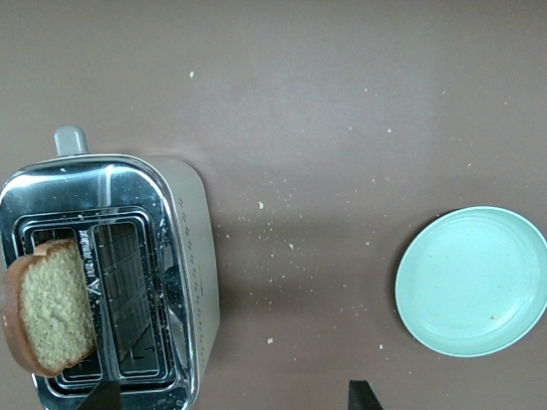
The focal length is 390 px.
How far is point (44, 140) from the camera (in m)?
0.480
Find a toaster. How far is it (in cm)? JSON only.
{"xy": [134, 213], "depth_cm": 31.2}
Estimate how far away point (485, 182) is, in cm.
48.2
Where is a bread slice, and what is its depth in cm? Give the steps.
Position in the image: (48, 320)
Edges: (35, 250), (56, 375)
Size in the image = √((56 - 35)² + (375 - 250)²) = 127 px
True size ≈ 10.3 cm
Depth = focal length × true size / size in the image = 390 × 10.3 / 127 = 31.6 cm
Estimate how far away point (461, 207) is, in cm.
48.8
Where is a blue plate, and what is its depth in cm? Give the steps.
Position in the image: (474, 284)
Edges: (417, 339), (533, 223)
Size in the image = √((533 - 417)² + (339 - 223)²) = 164 px
True size ≈ 20.1 cm
Depth = focal length × true size / size in the image = 390 × 20.1 / 164 = 47.8 cm
